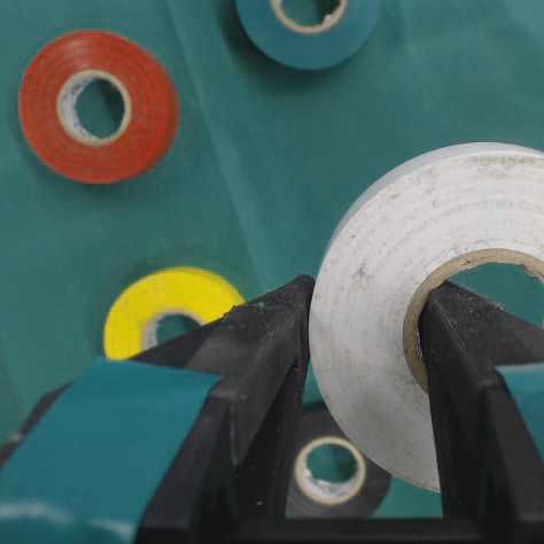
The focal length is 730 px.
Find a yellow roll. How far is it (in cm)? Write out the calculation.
Location: (150, 310)
Edges: (103, 331), (223, 278)
Size in pixels = sqrt((223 - 103)**2 + (331 - 278)**2) = 131 px
Actual size ~ 6.8 cm
Depth = focal length * actual size / size in pixels = 730 * 6.8 / 131 = 37.9 cm
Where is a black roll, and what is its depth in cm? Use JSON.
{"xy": [371, 497], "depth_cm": 40.4}
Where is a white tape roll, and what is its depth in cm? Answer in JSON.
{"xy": [481, 201], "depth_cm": 13.7}
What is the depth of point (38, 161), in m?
0.39
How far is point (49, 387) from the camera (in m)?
0.41
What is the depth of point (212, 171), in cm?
39.0
